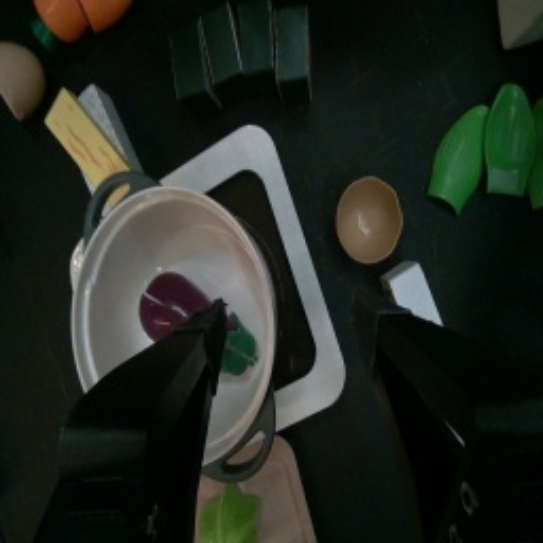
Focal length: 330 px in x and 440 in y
I need the actual distance from the spot at column 372, row 213 to the spot at pixel column 295, row 457, not the on-screen one.
=> 0.139 m
From the viewpoint of this shot, is the spot at pixel column 295, row 457 under 0.1 m away?
=> no
Let me check the distance from the spot at pixel column 391, row 79 to the spot at pixel column 73, row 113.
=> 0.222 m
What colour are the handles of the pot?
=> The pot's handles are dark grey.
What distance separates the spot at pixel column 34, row 221 from the camera?
=> 0.270 m
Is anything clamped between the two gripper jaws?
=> No, the jaws are spread apart with nothing clamped between them.
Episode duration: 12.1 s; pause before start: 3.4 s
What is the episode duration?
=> 12.1 s
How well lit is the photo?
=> Dim, with dark areas
